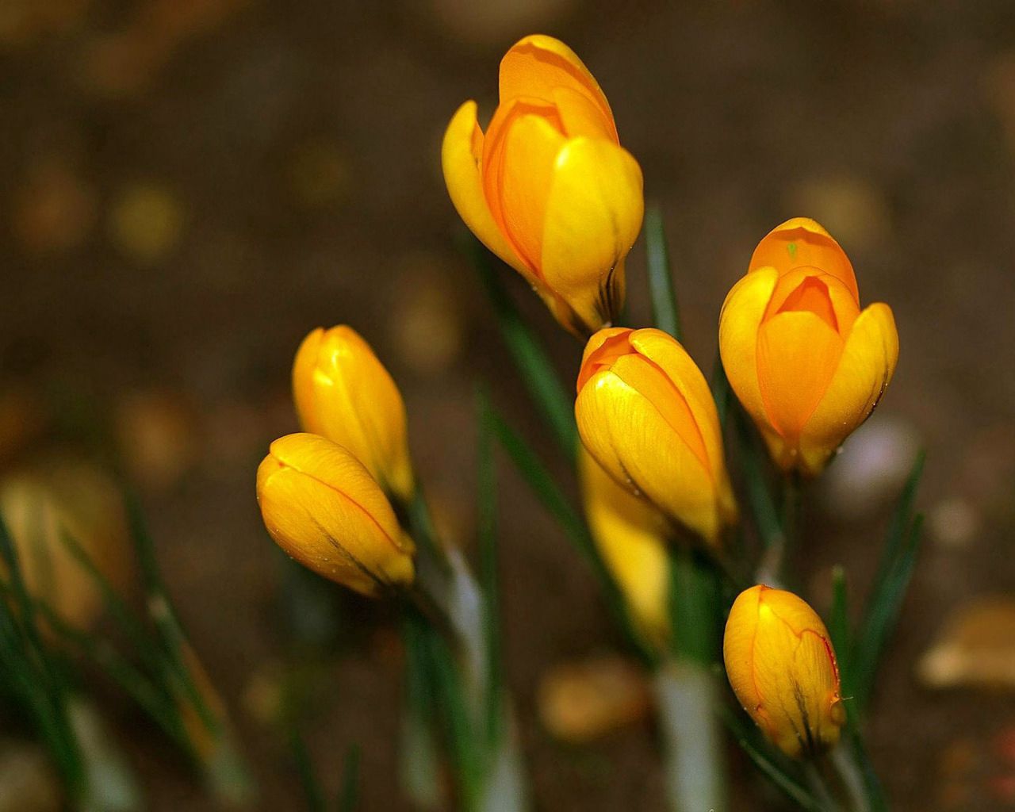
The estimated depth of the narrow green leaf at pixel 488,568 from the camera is 23.9 centimetres.
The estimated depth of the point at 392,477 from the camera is 22.6 centimetres.
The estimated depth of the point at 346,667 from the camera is 29.8 centimetres.
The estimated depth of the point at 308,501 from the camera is 19.9 centimetres.
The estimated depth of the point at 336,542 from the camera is 20.4 centimetres.
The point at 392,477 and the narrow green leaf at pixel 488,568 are 2.2 centimetres apart.
